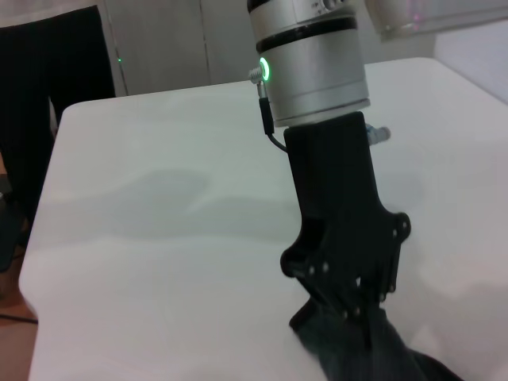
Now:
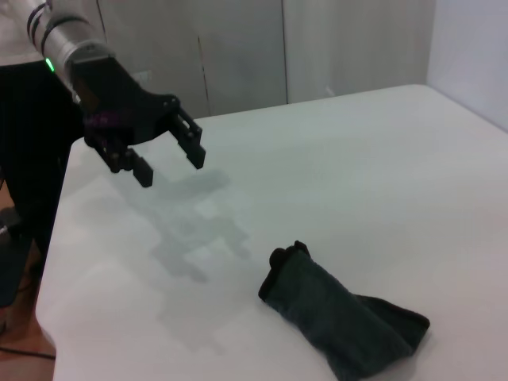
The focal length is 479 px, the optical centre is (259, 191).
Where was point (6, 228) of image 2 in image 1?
[2, 195]
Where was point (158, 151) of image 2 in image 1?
[152, 119]
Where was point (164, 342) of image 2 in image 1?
[149, 315]
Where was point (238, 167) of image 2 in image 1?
[234, 138]
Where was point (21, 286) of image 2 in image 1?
[17, 253]
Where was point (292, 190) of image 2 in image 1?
hidden
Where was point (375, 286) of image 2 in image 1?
hidden
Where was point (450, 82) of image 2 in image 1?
[458, 56]
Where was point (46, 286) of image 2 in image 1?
[29, 254]
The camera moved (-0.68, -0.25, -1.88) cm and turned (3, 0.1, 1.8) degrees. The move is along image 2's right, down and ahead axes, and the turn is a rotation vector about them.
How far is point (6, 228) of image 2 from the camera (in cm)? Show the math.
Match in image 1: (2, 195)
Lens distortion: small
With the camera's turn undone = (2, 195) rotated by (-3, -0.1, -1.8) degrees = (1, 228)
Disparity in x = 1 - 6 = -5 px, too small to triangulate
Estimated depth ≈ 157.9 cm
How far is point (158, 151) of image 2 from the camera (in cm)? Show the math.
Match in image 1: (152, 119)
Lens distortion: small
With the camera's turn undone = (152, 119) rotated by (-3, -0.1, -1.8) degrees = (150, 148)
Disparity in x = 150 - 158 = -8 px, too small to triangulate
Estimated depth ≈ 67.9 cm
